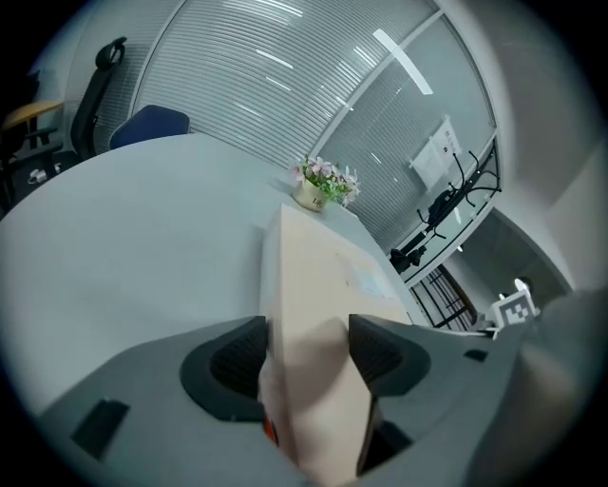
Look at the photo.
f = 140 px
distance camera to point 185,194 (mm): 199
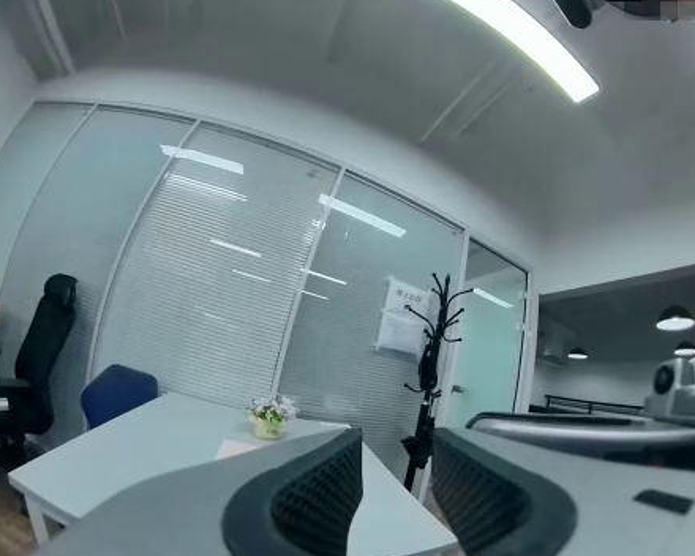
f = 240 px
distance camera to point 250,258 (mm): 1349
